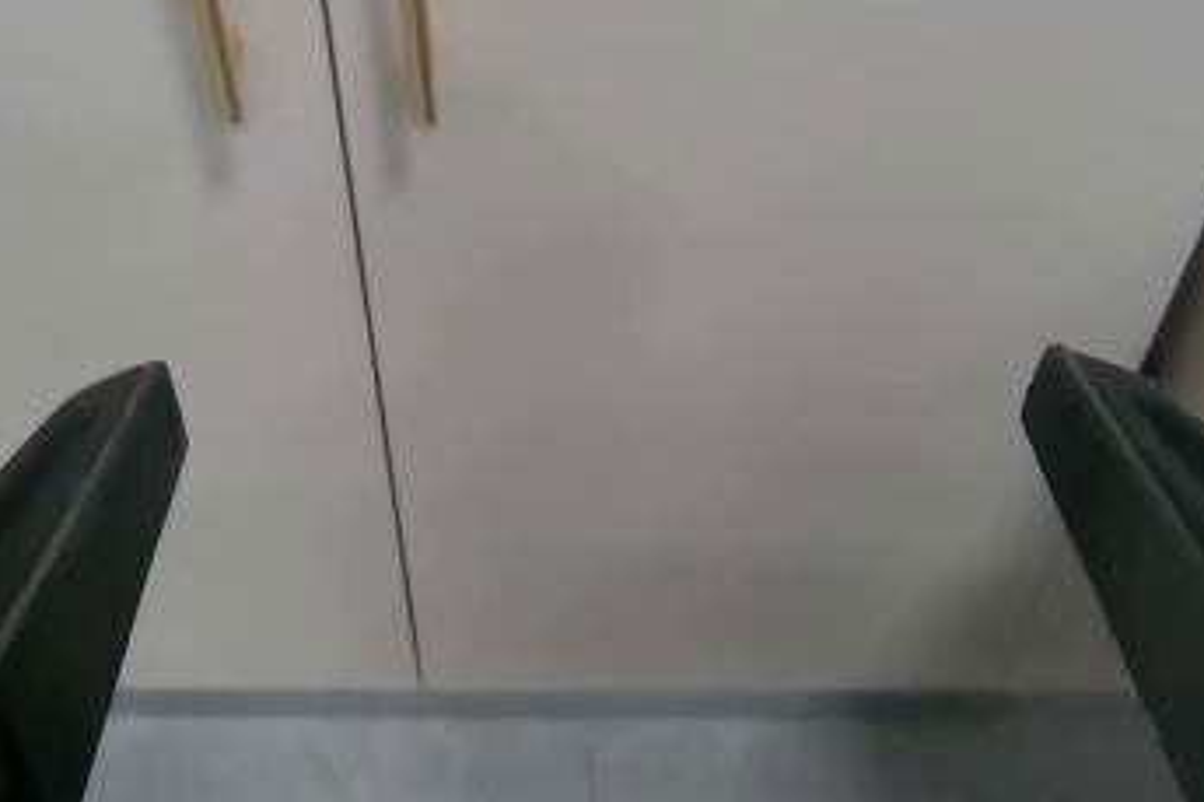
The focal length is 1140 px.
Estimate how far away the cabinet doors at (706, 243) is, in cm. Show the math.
Physical size ≈ 40.1 cm
Edge pixels: (376, 243), (1188, 243)
Size in the image = 1188 - 376 = 812 px
Depth = focal length · physical size / size in the image = 1140 · 40.1 / 812 = 56.3 cm
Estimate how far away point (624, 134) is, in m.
0.510
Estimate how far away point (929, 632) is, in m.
0.790
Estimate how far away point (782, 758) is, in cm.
93.3
